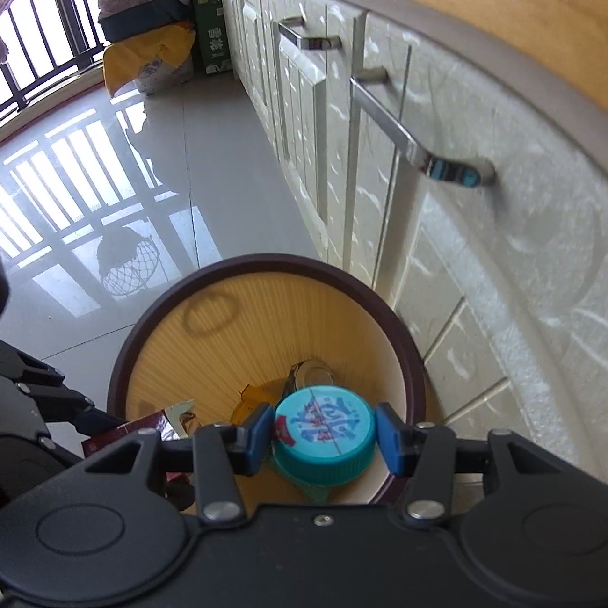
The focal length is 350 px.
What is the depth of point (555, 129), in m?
0.076
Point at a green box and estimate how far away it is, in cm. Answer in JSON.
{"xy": [216, 43], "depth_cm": 89.8}
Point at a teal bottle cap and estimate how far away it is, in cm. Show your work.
Position in the image: (325, 427)
Opposite edges: (275, 434), (374, 437)
Apparent span = √((374 - 275)² + (437 - 434)²) = 99 px
True span ≈ 3.8 cm
Distance from the camera = focal length · true span / apparent span = 350 · 3.8 / 99 = 13.4 cm
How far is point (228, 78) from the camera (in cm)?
99.3
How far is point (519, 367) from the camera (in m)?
0.138
